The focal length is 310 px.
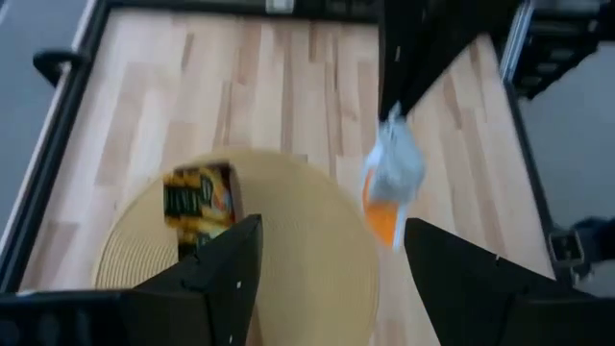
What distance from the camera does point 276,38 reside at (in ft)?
1.852

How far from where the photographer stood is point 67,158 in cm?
45.1

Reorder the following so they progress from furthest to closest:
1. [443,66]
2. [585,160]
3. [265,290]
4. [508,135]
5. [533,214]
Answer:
[585,160], [508,135], [533,214], [265,290], [443,66]

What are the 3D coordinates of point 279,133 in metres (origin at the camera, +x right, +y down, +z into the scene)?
(-0.049, -0.068, 0.495)

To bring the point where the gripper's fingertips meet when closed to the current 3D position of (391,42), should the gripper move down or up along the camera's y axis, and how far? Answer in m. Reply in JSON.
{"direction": "up", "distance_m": 0.075}

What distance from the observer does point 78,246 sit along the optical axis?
0.408m

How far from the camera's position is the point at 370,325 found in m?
0.403

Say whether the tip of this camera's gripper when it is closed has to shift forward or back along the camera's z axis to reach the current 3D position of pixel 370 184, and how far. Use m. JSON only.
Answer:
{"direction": "forward", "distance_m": 0.049}

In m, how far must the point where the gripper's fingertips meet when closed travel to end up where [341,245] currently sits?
0.339

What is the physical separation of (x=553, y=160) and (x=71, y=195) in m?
1.842

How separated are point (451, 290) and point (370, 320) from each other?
0.366 metres

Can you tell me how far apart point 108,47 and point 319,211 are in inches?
17.95

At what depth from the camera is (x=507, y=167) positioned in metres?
0.507

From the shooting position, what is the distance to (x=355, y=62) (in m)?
0.560

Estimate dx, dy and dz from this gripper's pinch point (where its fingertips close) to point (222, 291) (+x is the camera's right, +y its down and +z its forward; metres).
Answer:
(-0.030, 0.007, -0.041)

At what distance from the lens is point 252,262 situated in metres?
0.091

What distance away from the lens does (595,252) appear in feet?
1.339

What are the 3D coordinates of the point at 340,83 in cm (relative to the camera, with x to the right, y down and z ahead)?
(5.3, -16.1, 54.1)

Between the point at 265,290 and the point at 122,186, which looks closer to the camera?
the point at 265,290

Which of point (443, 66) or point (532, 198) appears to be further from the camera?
point (532, 198)

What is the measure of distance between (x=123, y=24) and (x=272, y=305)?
53.9 centimetres

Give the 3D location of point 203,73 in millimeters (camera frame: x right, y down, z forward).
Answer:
(-181, -173, 524)

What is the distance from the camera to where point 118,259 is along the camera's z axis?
405mm

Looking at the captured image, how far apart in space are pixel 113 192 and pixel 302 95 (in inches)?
12.62

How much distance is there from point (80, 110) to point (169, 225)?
0.927 feet

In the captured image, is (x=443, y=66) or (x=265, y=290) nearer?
(x=443, y=66)

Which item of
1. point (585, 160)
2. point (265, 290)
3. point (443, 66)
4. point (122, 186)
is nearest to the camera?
point (443, 66)
